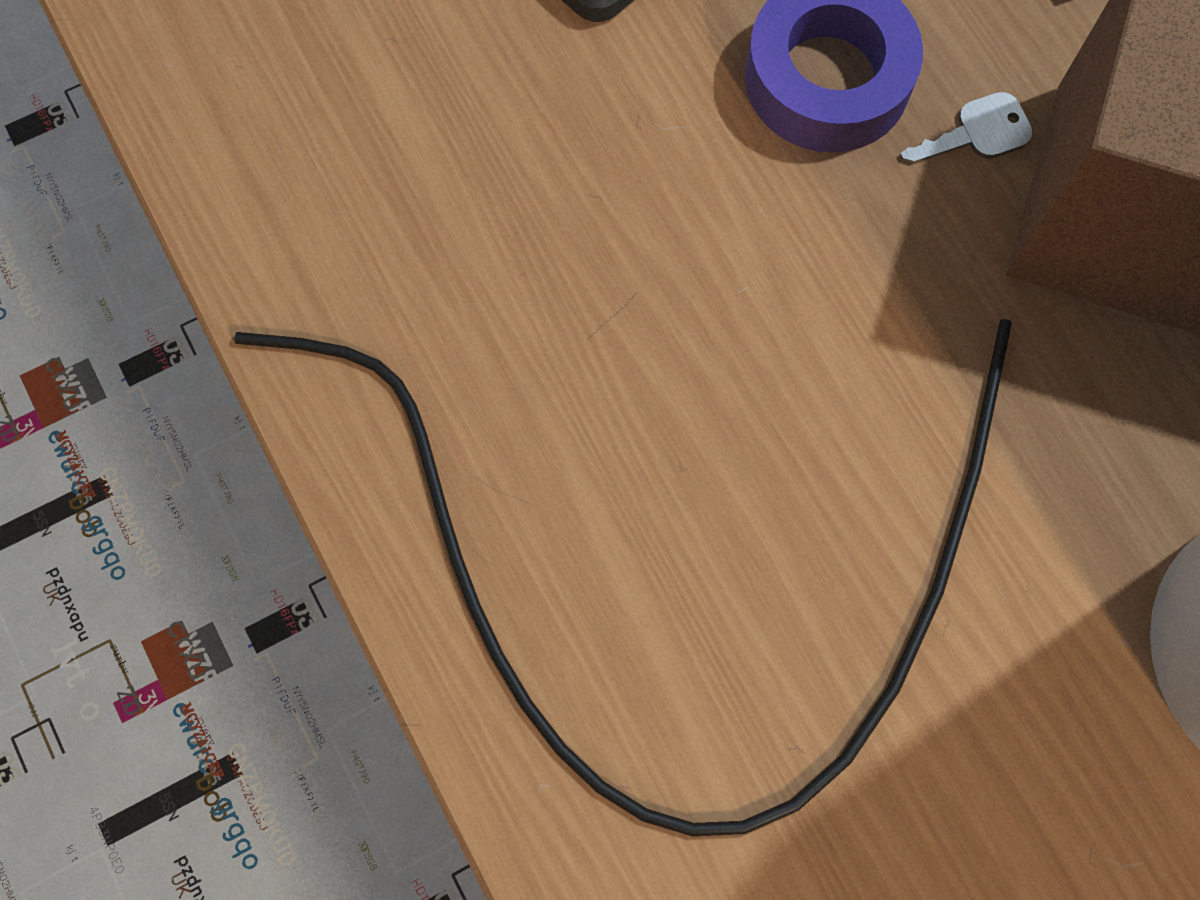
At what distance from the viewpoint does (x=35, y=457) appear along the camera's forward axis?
1104 mm

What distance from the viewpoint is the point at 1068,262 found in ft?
1.503

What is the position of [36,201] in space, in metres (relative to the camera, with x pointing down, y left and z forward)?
(-0.196, 0.444, 1.166)

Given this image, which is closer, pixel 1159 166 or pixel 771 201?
pixel 1159 166

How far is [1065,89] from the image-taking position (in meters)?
0.480

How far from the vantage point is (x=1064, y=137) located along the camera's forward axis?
0.451m

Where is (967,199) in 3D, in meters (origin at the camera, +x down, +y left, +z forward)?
(-0.083, -0.121, 0.487)

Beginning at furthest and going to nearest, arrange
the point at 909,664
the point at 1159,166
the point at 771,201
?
the point at 771,201
the point at 909,664
the point at 1159,166

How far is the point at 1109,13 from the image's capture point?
44.2 centimetres

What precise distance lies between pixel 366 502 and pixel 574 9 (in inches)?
7.25

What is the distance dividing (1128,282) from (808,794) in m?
0.186

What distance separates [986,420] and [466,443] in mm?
162

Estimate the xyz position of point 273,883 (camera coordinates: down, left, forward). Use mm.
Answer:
(298, 225, 1016)

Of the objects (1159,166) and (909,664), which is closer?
(1159,166)

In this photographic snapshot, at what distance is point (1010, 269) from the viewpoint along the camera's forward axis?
0.474m

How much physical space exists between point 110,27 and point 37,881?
2.331ft

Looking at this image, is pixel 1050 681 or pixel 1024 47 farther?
pixel 1024 47

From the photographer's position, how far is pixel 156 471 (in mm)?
1102

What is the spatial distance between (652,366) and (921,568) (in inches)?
4.10

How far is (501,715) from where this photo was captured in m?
0.435

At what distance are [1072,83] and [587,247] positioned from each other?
0.534ft

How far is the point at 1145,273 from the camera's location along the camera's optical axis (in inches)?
17.69

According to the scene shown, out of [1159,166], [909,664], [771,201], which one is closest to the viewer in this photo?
[1159,166]
